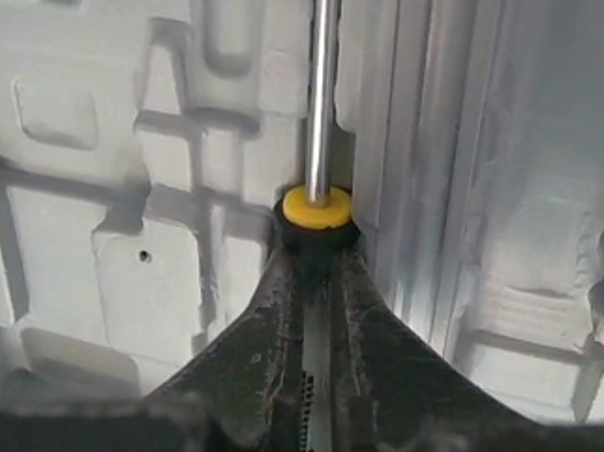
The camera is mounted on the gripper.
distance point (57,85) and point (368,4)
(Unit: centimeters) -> 7.9
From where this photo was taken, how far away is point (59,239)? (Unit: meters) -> 0.182
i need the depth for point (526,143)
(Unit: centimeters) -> 13.5
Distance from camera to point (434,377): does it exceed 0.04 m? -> yes
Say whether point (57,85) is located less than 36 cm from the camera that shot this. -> yes
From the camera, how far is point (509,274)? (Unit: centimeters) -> 15.2
